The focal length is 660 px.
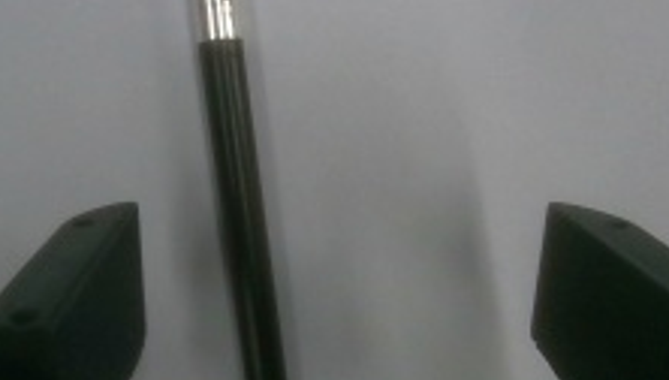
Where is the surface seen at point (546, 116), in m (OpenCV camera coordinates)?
(0.040, -0.014, 0.130)

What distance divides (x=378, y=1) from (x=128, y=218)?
0.06 metres

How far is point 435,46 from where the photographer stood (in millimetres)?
125

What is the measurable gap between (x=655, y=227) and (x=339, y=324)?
6.7 cm

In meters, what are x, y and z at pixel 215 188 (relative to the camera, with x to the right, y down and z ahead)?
(-0.023, 0.000, 0.123)

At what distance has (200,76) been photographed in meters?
0.12

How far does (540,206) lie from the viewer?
0.434ft

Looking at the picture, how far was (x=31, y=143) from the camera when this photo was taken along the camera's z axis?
116 mm

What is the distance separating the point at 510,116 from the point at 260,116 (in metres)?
0.05

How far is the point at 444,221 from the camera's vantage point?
0.13m

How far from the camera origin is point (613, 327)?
0.268 ft

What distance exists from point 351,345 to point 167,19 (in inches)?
2.80

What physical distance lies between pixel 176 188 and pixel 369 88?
0.04m

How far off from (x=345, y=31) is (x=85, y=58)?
1.87 inches

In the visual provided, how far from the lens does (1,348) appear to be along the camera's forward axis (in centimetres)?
6.1

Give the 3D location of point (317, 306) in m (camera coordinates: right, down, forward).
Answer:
(-0.003, 0.023, 0.128)

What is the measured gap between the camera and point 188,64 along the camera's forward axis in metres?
0.12

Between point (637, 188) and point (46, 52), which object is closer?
point (46, 52)

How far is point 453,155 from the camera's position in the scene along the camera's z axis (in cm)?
12.8
